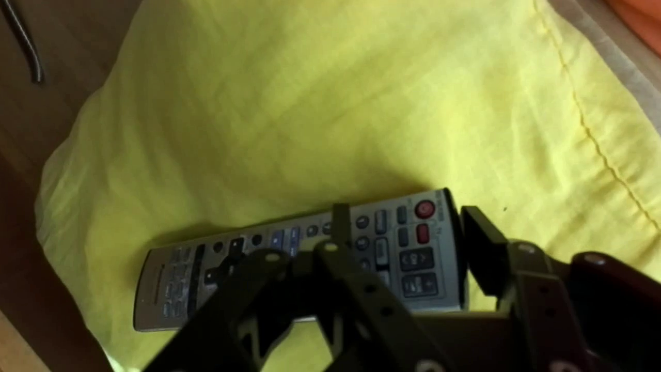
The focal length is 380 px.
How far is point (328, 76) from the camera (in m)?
0.163
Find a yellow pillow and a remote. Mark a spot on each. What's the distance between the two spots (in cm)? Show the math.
Yellow pillow: at (279, 107), depth: about 17.0 cm
Remote: at (405, 228), depth: about 16.5 cm
Offset across the image: about 7.7 cm
Depth offset = 17.0 - 16.5 = 0.5 cm
Total distance = sqrt(offset across the image^2 + depth offset^2) = sqrt(7.7^2 + 0.5^2) = 7.7 cm
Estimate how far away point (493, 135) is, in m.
0.189
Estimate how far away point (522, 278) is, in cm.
10.0
